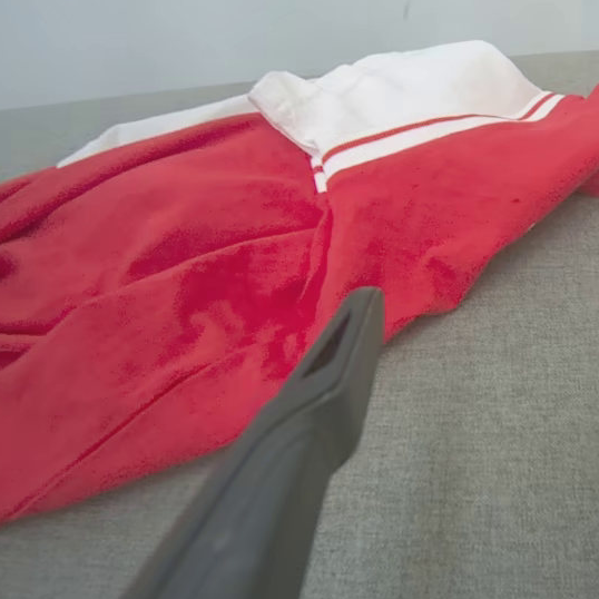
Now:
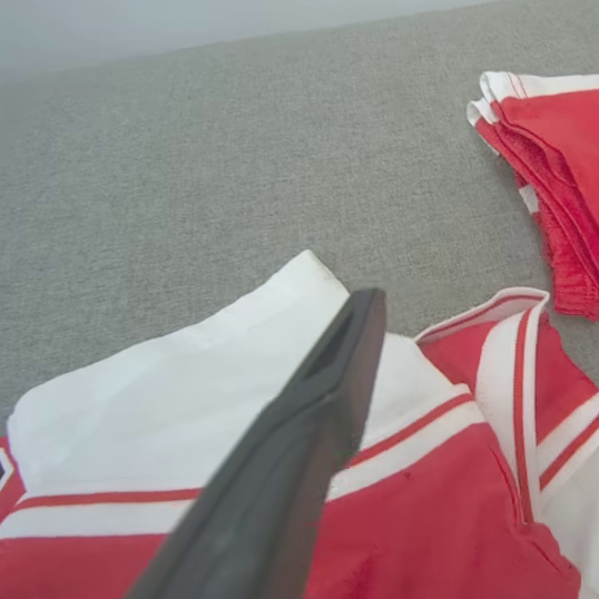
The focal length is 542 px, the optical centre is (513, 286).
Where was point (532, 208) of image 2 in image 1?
out of view
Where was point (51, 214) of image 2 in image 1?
hidden
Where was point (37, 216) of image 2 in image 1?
hidden
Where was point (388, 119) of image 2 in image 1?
out of view
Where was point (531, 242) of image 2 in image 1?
out of view
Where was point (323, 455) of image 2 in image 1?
on the gripper
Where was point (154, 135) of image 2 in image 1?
hidden
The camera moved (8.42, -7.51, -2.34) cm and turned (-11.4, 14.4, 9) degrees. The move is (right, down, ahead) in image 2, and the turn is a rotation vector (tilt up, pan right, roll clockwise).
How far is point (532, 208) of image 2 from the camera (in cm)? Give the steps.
Match in image 1: out of view, so can't triangulate
Estimated depth: about 27.3 cm
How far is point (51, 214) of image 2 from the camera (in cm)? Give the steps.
Match in image 1: hidden, so can't triangulate
Estimated depth: about 26.5 cm
